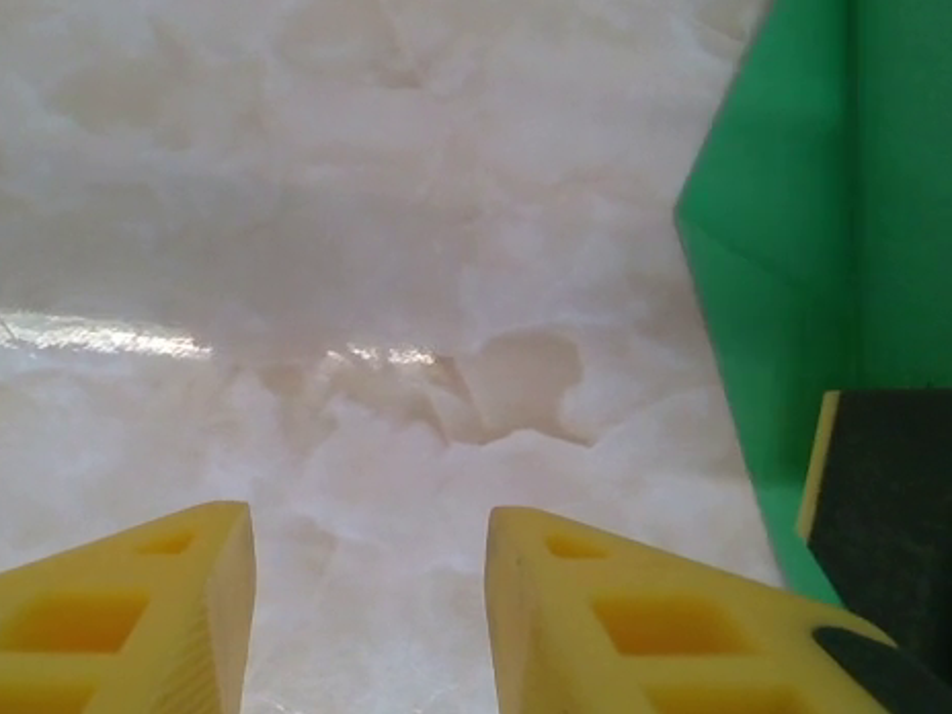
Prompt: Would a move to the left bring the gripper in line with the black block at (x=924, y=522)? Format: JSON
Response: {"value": false}

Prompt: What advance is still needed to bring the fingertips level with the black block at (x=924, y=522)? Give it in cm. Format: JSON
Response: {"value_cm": 2.3}

